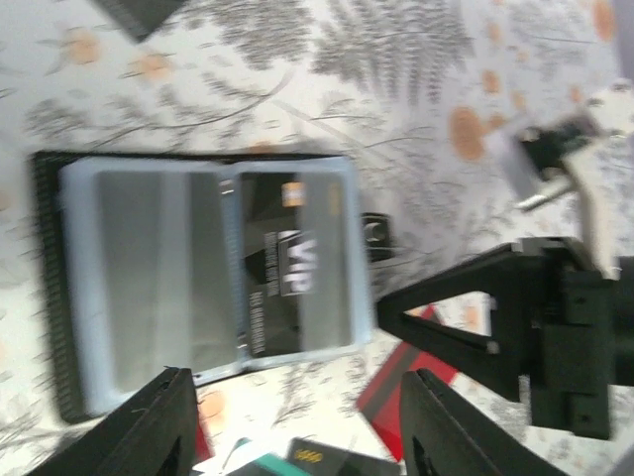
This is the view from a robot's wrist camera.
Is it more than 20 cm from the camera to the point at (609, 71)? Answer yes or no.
yes
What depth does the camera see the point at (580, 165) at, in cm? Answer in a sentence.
The range from the camera to the point at (580, 165) is 17.9 cm.
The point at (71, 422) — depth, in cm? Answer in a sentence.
Along the camera's viewing axis, the point at (71, 422) is 15.8 cm out.
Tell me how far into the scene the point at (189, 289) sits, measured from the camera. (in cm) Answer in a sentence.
The point at (189, 289) is at a depth of 17.7 cm.
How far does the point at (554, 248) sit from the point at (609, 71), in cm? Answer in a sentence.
A straight line from the point at (609, 71) to the point at (554, 248) would be 38.3 cm long.
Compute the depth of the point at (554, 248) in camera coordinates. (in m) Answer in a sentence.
Relative to the camera, the point at (554, 248) sits at a depth of 0.202 m.
